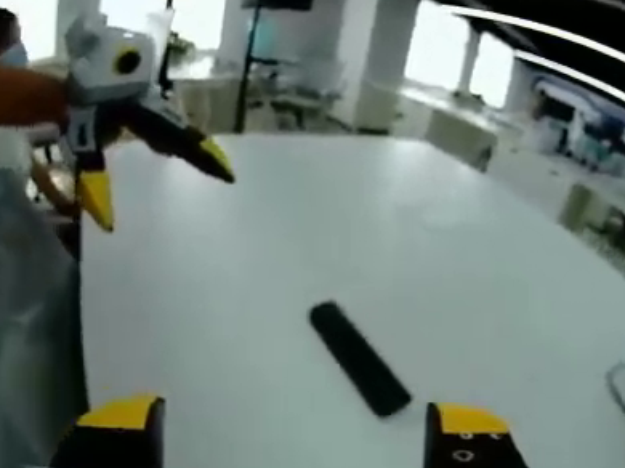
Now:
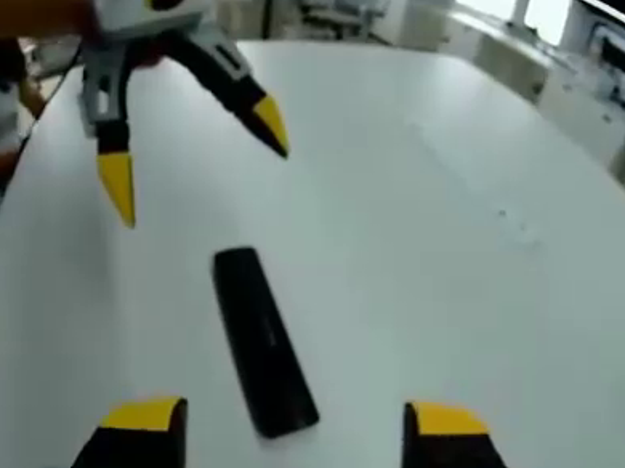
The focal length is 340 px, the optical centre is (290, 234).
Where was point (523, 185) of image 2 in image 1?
[491, 243]
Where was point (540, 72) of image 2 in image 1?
[488, 139]
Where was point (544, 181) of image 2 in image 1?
[506, 238]
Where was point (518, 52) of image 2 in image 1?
[466, 121]
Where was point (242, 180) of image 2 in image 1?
[303, 255]
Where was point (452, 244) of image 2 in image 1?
[453, 289]
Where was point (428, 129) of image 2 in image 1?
[416, 208]
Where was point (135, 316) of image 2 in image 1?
[264, 355]
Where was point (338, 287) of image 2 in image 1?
[393, 322]
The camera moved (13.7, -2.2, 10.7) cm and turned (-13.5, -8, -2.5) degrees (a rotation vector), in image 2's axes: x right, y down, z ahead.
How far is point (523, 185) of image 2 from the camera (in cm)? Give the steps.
Same point in image 1: (491, 243)
Lens distortion: too large to triangulate
Estimated depth ≈ 43.4 cm
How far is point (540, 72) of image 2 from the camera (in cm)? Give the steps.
Same point in image 1: (488, 139)
Lens distortion: too large to triangulate
Estimated depth ≈ 192.5 cm
